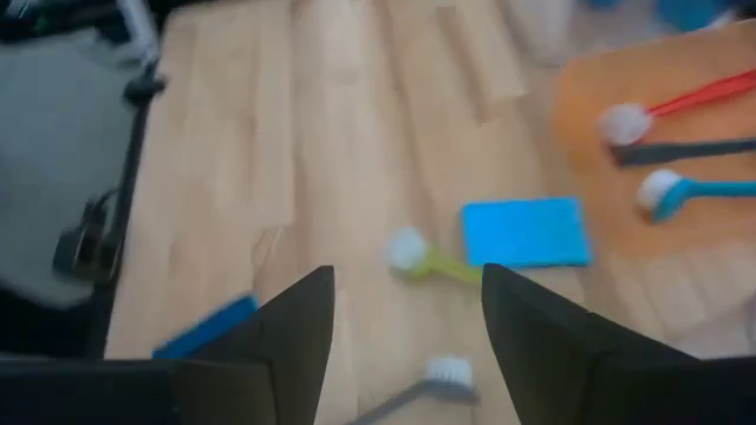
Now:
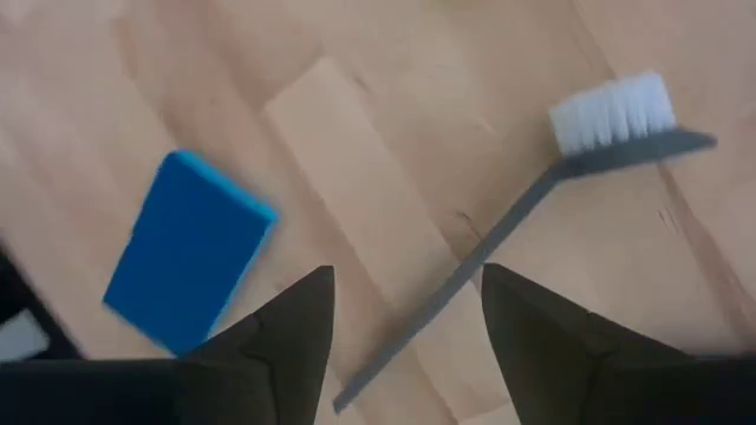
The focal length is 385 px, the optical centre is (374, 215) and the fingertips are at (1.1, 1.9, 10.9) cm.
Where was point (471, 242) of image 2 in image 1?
[369, 410]
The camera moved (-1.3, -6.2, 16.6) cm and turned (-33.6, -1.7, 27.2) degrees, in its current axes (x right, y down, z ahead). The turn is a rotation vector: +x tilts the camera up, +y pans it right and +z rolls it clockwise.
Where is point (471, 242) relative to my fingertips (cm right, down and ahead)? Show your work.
In image 1: (369, 410)
Lens distortion: small
Without the rotation = (369, 410) rotated by (33.6, 1.7, -27.2) degrees = (411, 158)
Shift in y = 158 - 242 = -84 px
Pixels from centre = 158 - 215 = -57 px
Depth = (focal length · move down - pixels from centre · move ahead) / shift = (385 · (-6.2) - (-57) · 16.6) / (-84) = (-2387 - (-946.2)) / (-84) = -1440.8 / (-84) = 17.2 cm
Right of the camera = (x - centre x) · depth / focal length = (471 - 374) · 17.2 / 385 = 4.3 cm
Down from the camera = (y - centre y) · depth / focal length = (242 - 215) · 17.2 / 385 = 1.2 cm
Offset = (right, down, depth) - fingertips = (4.3, 1.2, 17.2) - (1.1, 1.9, 10.9) = (3.2, -0.7, 6.3) cm
Between the fingers? no
